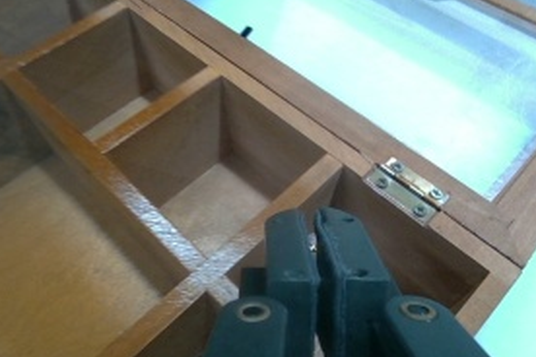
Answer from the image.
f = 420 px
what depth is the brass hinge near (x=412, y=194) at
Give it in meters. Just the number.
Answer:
0.139
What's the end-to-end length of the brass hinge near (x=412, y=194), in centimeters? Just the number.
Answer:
2.5
